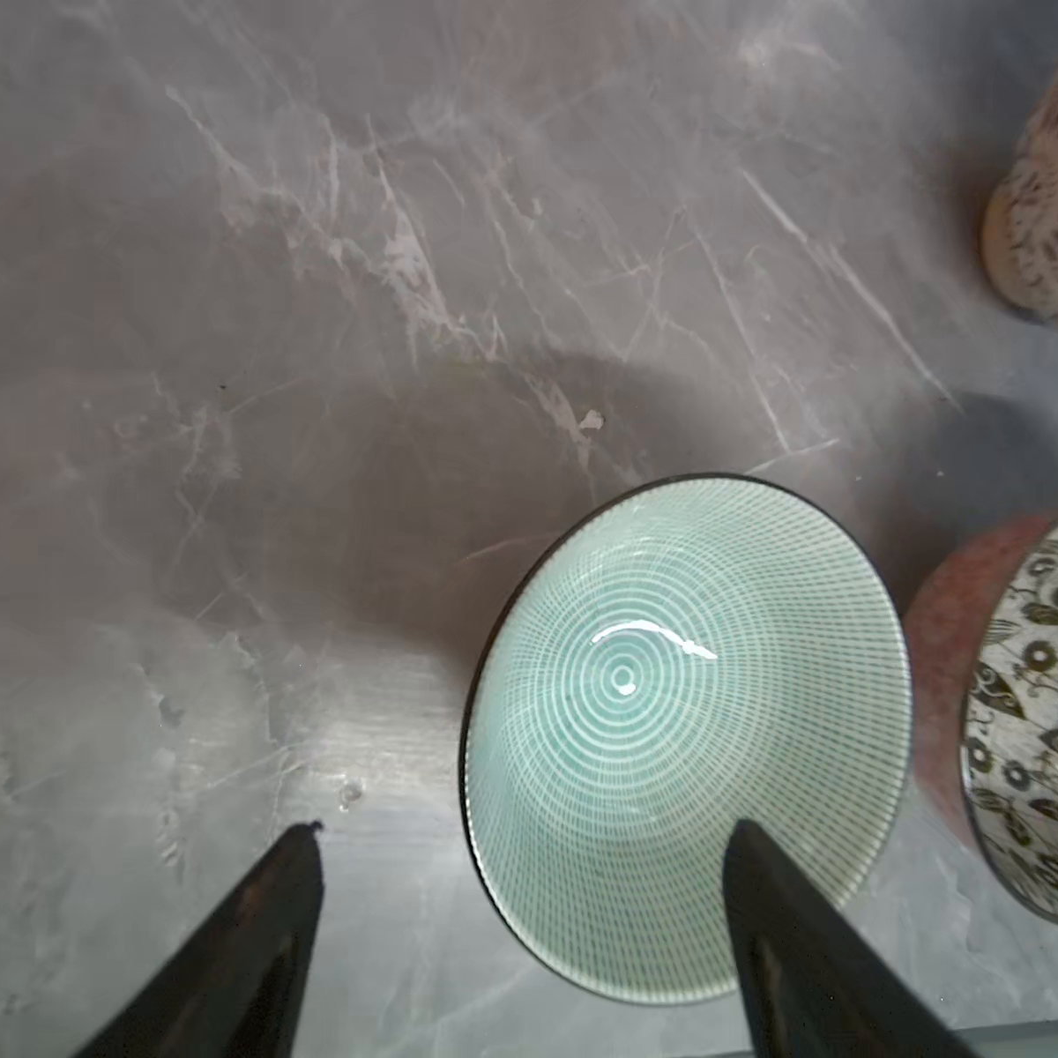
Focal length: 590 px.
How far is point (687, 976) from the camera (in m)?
0.143
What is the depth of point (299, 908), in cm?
7.9
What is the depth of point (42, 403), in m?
0.146
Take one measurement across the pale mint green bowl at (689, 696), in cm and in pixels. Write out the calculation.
Real size ≈ 11.1 cm
Opposite edges: (487, 888), (881, 581)
Apparent size = √((881 - 487)² + (888 - 581)²) = 499 px
